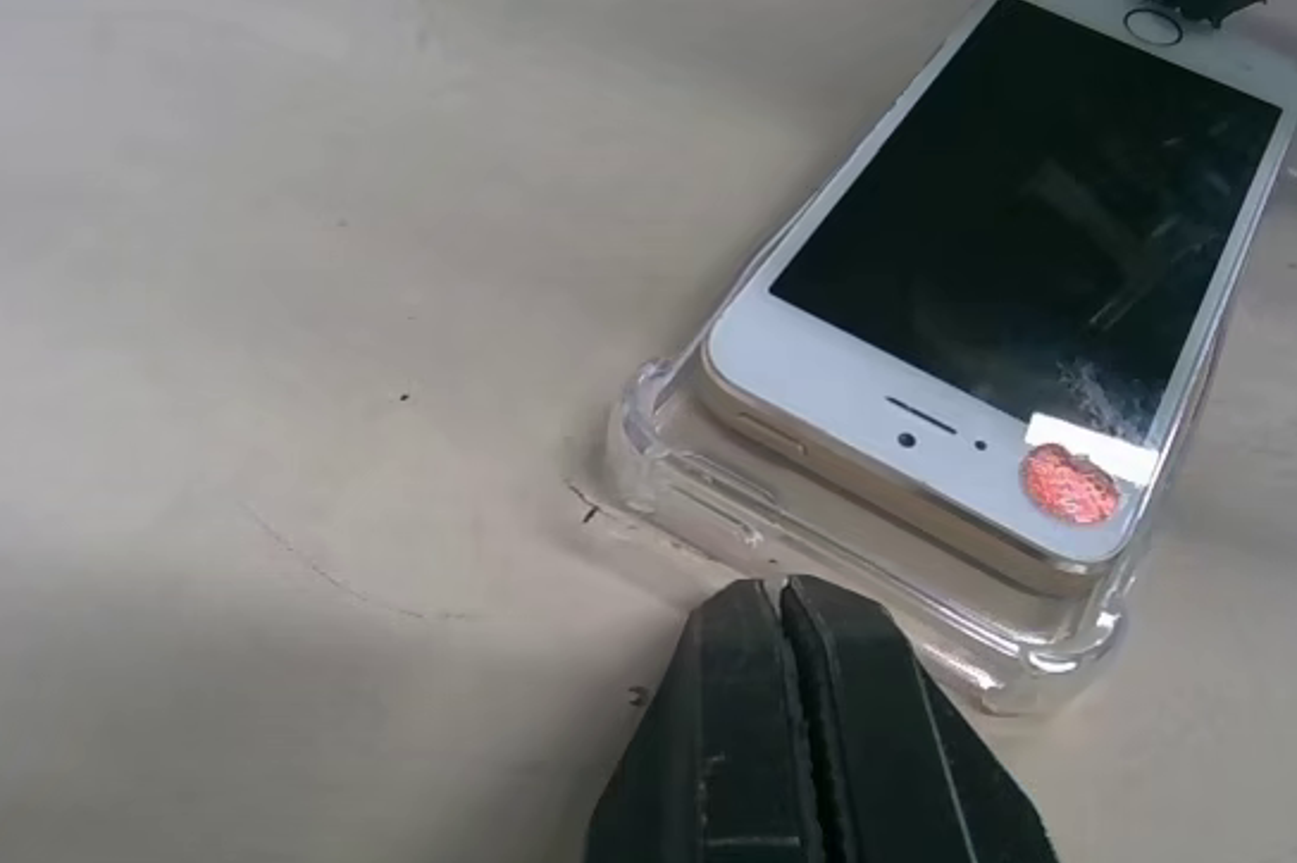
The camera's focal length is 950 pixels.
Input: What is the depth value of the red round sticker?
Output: ~107 millimetres
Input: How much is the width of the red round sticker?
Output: ~11 millimetres
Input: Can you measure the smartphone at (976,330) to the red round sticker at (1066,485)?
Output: ~24 millimetres
